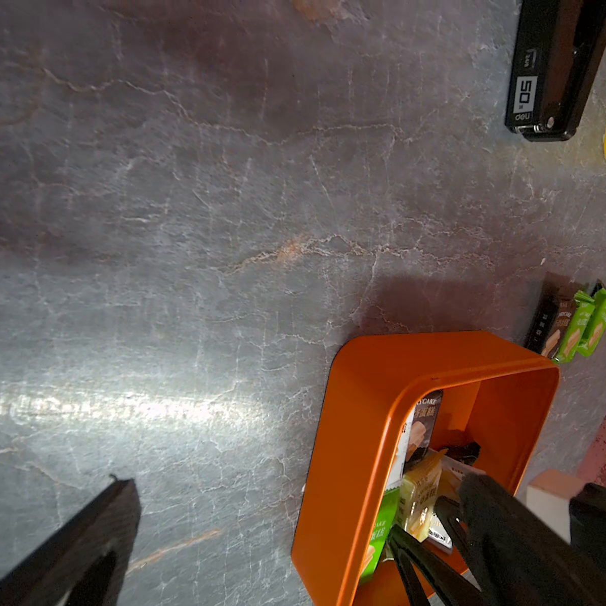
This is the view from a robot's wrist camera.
### vector from the fingertips to the green packet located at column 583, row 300, camera axes (x right, y down, z forward), in centimeters?
[30.5, -5.2, 27.3]

### What are the camera-frame x, y, z coordinates of the black stapler, in centimeters? The axes are x right, y down, z forward.
[15.3, -14.9, 19.8]

